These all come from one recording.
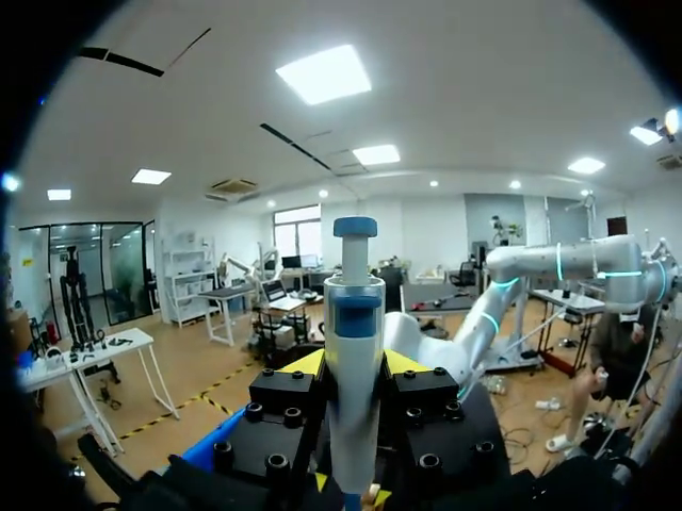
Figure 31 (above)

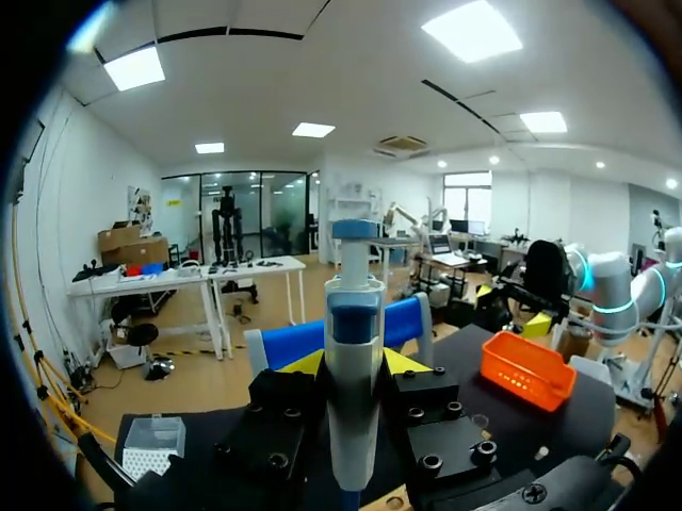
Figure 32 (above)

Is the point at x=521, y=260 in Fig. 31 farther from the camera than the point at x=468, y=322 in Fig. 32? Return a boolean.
False
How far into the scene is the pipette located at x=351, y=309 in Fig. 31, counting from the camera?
0.08 m.
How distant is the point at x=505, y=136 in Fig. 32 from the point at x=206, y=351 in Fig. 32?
4.85 m.
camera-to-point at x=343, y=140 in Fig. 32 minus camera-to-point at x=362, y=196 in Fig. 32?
-1.15 m.
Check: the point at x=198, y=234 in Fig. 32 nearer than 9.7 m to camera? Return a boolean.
True
